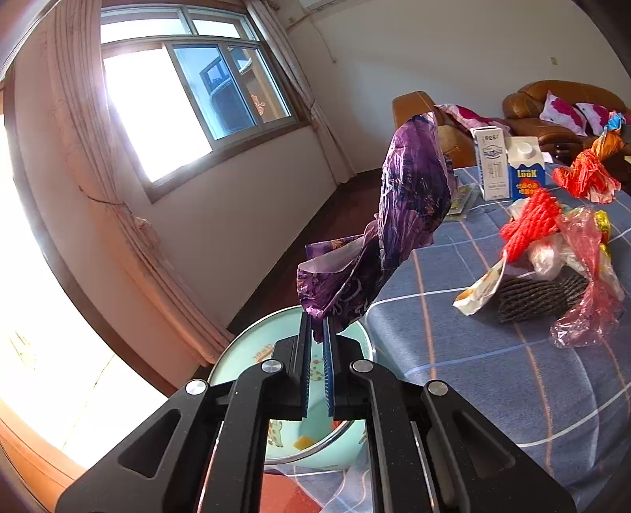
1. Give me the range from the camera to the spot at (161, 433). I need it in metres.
0.043 m.
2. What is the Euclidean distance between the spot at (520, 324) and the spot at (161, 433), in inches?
9.8 in.
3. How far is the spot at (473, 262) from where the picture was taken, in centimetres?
24.6 cm.
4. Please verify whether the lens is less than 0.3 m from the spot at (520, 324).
Yep.
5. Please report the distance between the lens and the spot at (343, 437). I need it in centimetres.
16.7 cm.
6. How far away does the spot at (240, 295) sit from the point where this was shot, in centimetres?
134.6 cm.
